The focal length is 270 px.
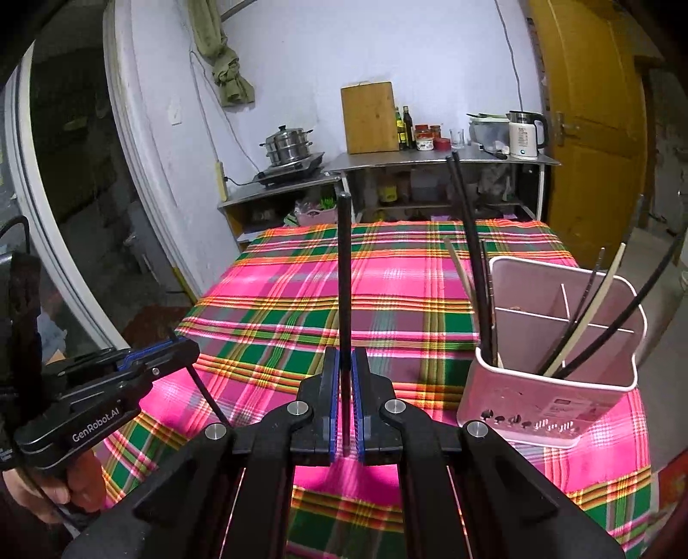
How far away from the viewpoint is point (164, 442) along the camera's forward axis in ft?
0.83

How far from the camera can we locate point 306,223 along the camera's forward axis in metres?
1.35

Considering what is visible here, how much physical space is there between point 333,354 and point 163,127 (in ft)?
4.75

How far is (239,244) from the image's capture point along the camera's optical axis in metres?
1.55

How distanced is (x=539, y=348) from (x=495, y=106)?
1640 millimetres

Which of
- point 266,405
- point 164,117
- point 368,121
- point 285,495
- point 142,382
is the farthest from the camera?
point 368,121

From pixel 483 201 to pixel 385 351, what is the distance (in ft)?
4.54

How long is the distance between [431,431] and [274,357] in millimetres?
309

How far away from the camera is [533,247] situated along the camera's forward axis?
418 millimetres

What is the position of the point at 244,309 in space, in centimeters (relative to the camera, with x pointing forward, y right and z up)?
(45.3, -17.5, -3.7)

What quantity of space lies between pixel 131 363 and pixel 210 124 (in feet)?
5.21

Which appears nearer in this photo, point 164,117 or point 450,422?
point 450,422

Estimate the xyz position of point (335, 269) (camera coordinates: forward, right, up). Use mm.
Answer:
(486, -12, 35)

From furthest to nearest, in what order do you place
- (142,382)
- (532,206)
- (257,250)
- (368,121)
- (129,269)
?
(129,269)
(368,121)
(532,206)
(257,250)
(142,382)

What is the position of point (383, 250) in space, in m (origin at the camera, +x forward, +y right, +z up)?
(0.512, 0.082, 0.076)

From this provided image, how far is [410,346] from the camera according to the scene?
1.038ft

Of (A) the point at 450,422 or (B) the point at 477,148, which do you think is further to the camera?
(B) the point at 477,148

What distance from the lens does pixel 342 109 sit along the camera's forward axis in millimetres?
1323

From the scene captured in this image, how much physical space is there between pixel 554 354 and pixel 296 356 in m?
0.30

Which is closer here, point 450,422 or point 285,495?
point 285,495

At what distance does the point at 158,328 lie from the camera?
5.566 ft

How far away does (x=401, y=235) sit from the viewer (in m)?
0.54

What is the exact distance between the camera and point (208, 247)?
135.4cm
